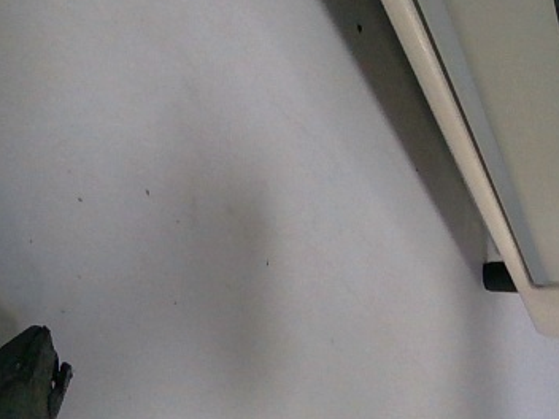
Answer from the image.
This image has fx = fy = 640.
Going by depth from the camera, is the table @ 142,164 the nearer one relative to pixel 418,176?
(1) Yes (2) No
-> 1
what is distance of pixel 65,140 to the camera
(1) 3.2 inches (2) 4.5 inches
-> 2
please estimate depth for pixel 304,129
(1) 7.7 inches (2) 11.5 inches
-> 1
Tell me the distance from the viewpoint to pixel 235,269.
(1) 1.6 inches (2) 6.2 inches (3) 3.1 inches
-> 2
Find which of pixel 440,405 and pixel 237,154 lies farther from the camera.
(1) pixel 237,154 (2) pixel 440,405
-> 2
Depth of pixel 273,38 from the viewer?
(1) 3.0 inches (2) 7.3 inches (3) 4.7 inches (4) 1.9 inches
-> 2
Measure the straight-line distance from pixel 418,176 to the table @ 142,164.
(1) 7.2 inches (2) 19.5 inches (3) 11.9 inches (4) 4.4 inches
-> 1
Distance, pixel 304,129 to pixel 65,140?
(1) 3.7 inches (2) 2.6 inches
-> 1
